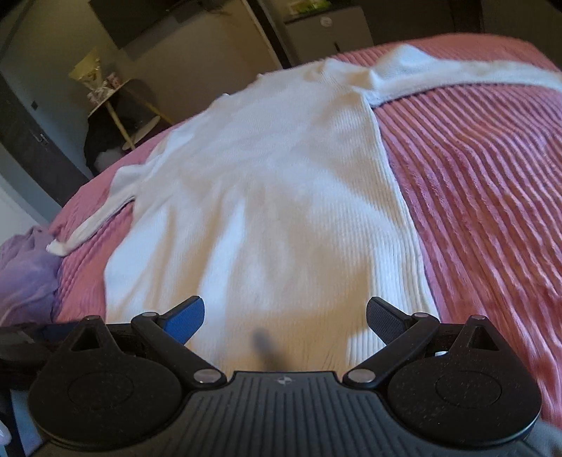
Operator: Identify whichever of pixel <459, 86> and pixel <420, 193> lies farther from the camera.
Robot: Pixel <459, 86>
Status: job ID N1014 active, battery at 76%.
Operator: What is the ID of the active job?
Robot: N1014
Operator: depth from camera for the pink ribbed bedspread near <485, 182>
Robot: ~18.9 centimetres
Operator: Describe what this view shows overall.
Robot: A pale long-sleeved garment is laid out on a pink ribbed cover, with one sleeve stretching to each side. Two black gripper fingers reach in from the bottom edge. Dark items and a dark floor can be seen in the background at the top left.
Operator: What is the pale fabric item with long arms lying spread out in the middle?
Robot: It looks like a white or very light blue long-sleeved top.
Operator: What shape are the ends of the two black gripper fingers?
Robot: Rounded
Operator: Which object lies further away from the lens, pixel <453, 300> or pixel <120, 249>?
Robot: Pixel <120, 249>
